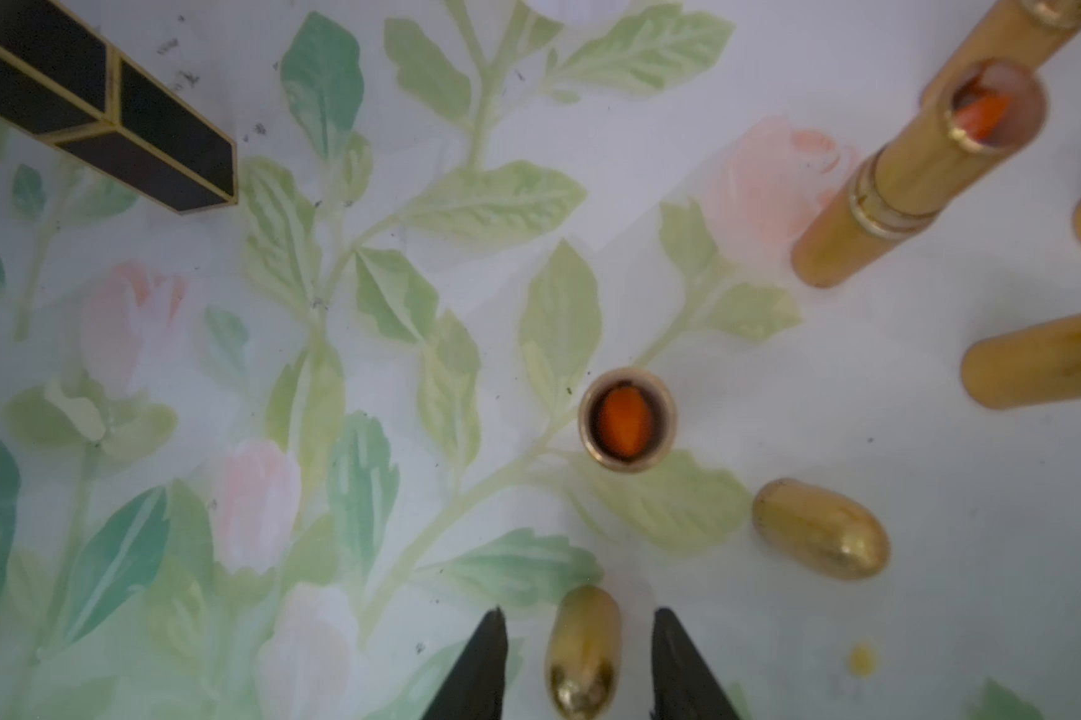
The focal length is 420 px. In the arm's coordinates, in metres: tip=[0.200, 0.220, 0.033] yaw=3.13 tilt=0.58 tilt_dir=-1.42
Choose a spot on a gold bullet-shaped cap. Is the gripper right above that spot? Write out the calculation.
Gold bullet-shaped cap: at (582, 652)
Going straight down, the gripper lands at: (582, 614)
Offset right in the picture ≈ 0.000 m
Offset up in the picture ≈ -0.005 m
Picture right, in the arm's axes = (cos(yaw), sin(yaw)) = (cos(3.13), sin(3.13)) = (-1.000, 0.012)
Picture up, in the arm's axes = (-sin(yaw), cos(yaw)) = (-0.012, -1.000)
Move = offset right × picture right + offset up × picture up = 0.000 × (-1.000, 0.012) + (-0.005) × (-0.012, -1.000) = (0.000, 0.005) m
Target = tip + move = (0.200, 0.220) + (0.000, 0.005) = (0.200, 0.225) m
Length of the move = √(0.000² + 0.005²) = 0.005 m
Lined up (within 0.02 m)? 0.005 < 0.02, so yes
